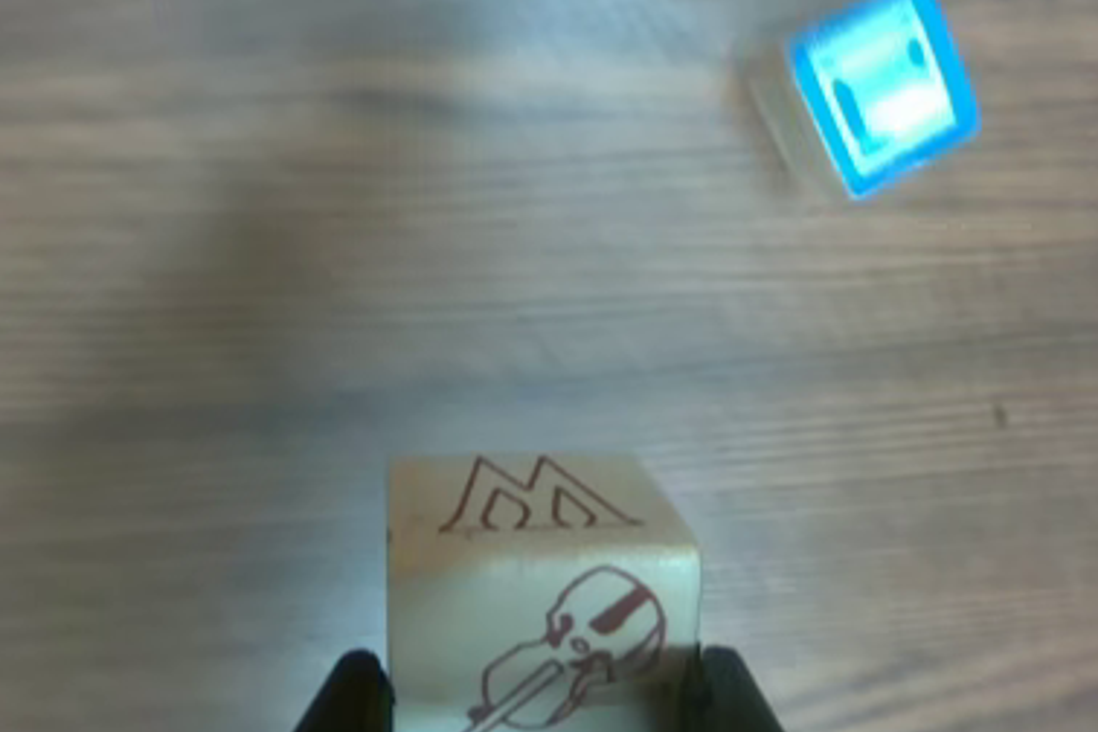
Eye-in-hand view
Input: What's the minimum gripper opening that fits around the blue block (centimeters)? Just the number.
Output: 3.0
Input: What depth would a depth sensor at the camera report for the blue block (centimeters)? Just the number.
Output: 18.1
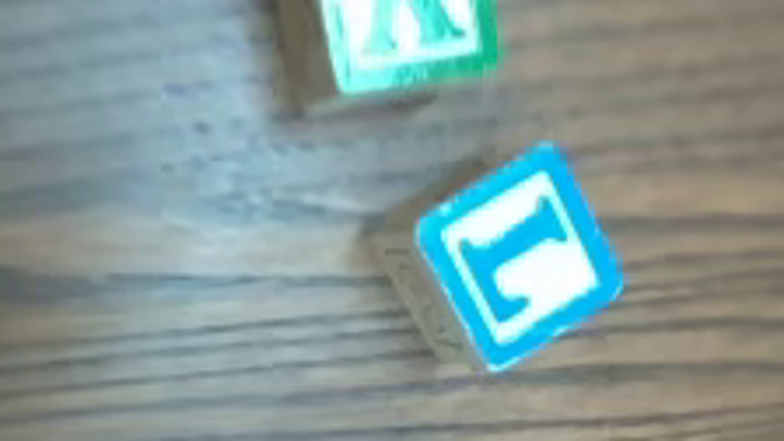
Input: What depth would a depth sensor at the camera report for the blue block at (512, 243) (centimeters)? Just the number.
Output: 19.7
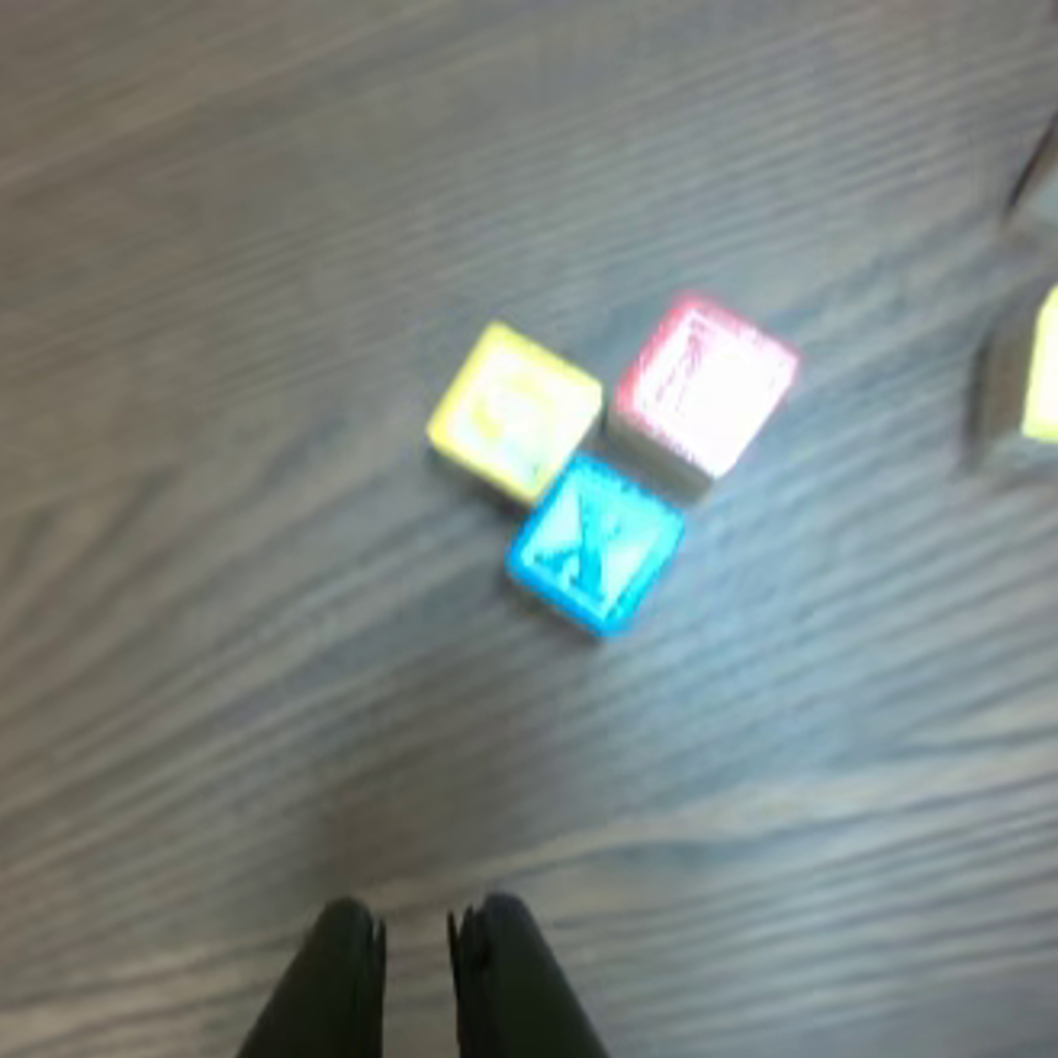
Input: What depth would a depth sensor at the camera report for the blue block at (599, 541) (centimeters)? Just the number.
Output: 22.7
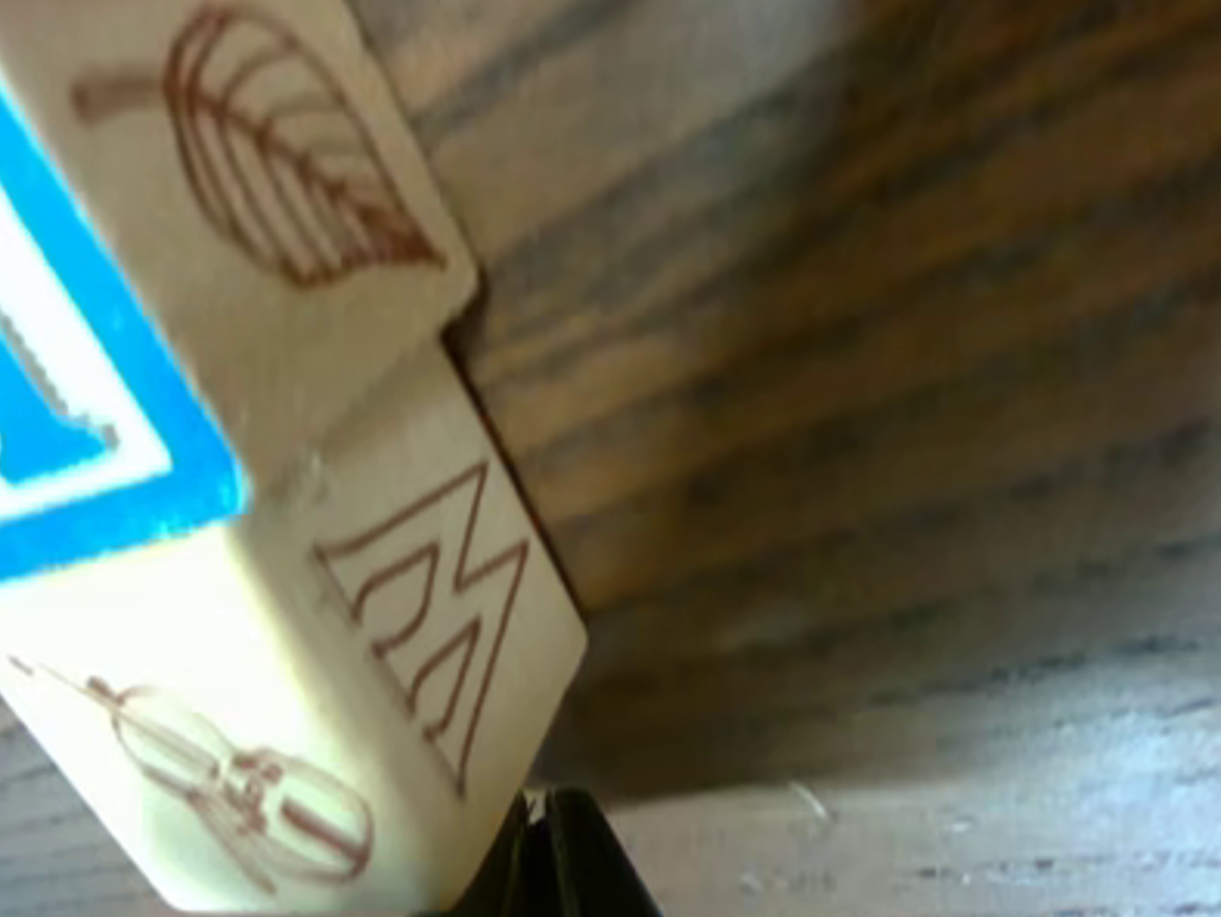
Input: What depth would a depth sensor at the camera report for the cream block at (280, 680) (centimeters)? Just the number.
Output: 5.9
